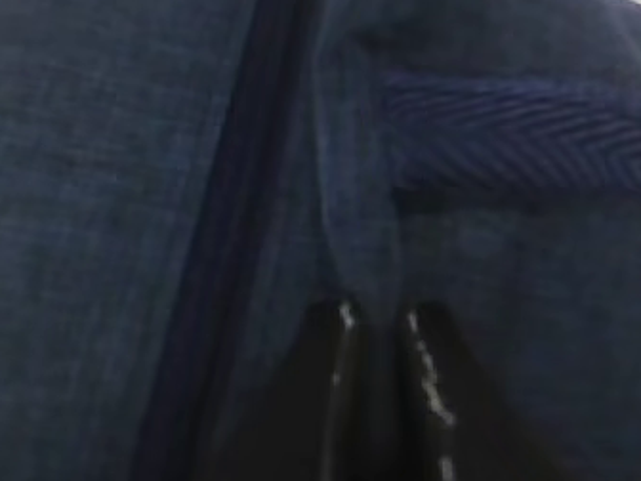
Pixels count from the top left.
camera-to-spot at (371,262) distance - 5 inches
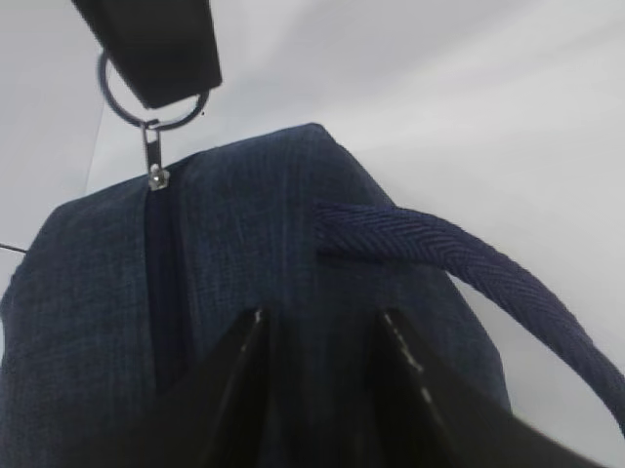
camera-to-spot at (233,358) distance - 4 inches
